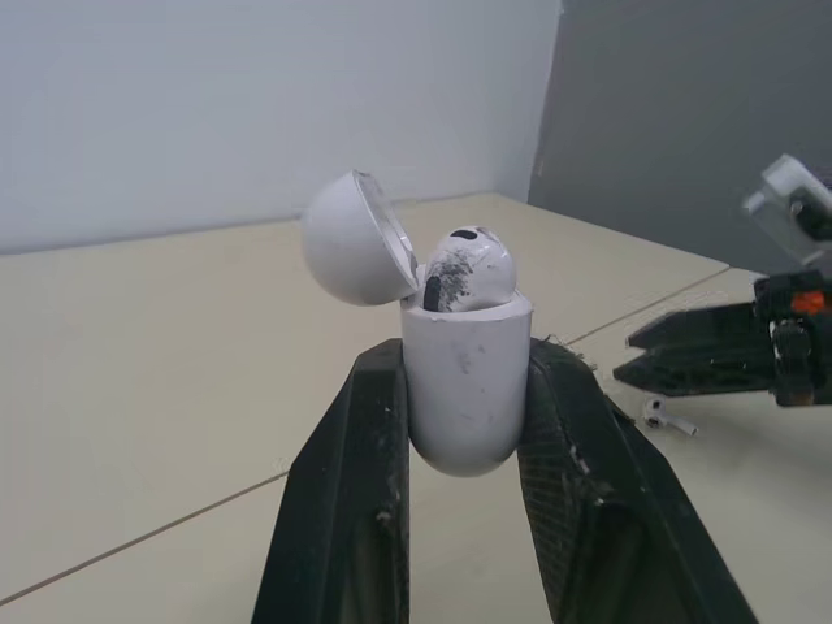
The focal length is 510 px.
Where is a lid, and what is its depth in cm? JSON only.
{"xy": [345, 241], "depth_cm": 6.9}
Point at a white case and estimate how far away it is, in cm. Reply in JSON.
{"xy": [464, 390], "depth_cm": 7.3}
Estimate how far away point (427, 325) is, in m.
0.074
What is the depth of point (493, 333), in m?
0.073
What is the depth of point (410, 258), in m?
0.078
